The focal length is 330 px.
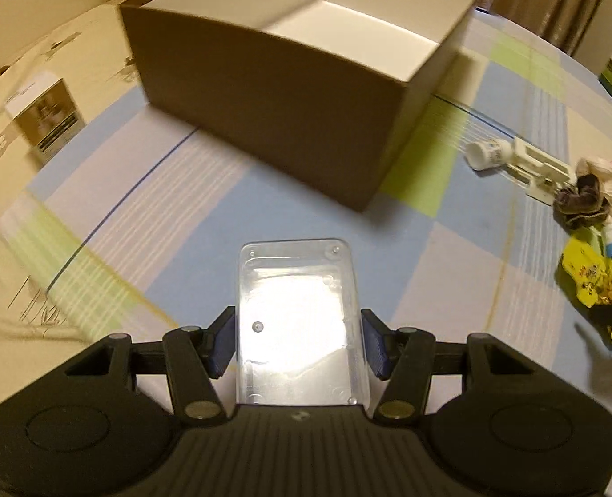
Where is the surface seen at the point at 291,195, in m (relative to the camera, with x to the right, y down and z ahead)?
(-0.010, -0.040, 0.246)

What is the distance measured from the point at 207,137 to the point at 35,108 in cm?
51.3

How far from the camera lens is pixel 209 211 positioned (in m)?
0.23

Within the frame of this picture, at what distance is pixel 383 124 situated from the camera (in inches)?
6.43

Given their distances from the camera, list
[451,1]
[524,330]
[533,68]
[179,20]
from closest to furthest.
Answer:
[179,20], [524,330], [451,1], [533,68]

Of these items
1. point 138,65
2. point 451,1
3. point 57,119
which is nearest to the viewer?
point 138,65

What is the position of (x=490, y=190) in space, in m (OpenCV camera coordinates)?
(0.170, -0.052, 0.267)

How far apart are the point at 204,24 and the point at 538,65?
0.56 meters

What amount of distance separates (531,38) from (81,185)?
796mm

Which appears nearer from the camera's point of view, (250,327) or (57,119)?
(250,327)

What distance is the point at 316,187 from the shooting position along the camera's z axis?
246 millimetres

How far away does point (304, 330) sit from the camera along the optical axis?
0.407 ft

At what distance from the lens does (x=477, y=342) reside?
3.28 inches

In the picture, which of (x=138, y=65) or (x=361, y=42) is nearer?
(x=138, y=65)

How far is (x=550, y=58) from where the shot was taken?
430 millimetres

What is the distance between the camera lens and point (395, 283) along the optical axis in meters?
0.22

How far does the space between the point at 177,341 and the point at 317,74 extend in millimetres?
146

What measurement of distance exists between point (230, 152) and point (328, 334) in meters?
0.19

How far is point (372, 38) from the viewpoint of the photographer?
36.6 cm

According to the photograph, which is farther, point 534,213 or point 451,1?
point 451,1

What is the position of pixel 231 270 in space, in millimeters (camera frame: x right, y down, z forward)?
(-49, 15, 215)

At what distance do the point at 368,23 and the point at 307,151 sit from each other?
31.6cm

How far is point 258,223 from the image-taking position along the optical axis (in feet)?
0.76
